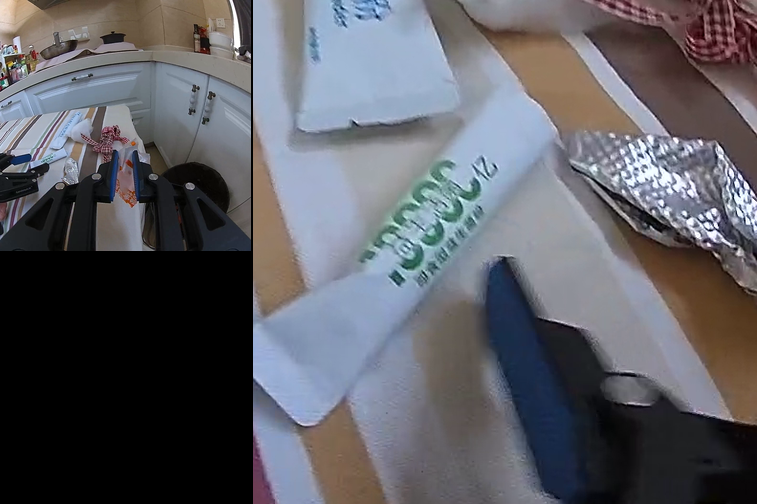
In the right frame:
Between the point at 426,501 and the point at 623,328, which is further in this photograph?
the point at 623,328

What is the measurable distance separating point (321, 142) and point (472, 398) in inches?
3.11

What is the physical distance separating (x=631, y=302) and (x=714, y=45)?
90mm

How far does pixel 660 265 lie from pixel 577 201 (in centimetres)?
2.7

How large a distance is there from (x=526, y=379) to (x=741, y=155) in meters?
0.11

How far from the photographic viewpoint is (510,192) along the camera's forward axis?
0.15m

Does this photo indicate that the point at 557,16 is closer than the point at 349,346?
No

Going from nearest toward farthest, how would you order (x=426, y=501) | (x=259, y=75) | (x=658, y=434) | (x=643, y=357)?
(x=658, y=434)
(x=426, y=501)
(x=643, y=357)
(x=259, y=75)

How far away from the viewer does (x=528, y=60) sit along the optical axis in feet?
0.57

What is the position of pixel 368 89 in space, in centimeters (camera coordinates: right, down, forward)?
(-3.6, -4.3, 14.9)

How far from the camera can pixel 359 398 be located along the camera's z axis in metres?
0.12

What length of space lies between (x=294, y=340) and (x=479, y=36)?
11.3cm

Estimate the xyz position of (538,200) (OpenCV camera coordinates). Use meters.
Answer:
(0.009, -0.013, 0.151)

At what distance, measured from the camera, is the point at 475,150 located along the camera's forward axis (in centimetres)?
13.8

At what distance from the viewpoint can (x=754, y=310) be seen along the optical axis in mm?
144

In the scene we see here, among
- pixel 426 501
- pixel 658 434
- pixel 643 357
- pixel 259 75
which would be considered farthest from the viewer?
pixel 259 75

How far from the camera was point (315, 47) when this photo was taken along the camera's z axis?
0.15 m

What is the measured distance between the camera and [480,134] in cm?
14.1

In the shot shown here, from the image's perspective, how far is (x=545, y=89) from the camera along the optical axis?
17.0 centimetres

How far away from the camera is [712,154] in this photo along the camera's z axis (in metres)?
0.15

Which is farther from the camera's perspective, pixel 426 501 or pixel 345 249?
pixel 345 249

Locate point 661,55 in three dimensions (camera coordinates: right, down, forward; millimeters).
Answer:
(55, -62, 185)

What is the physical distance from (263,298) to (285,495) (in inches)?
1.81
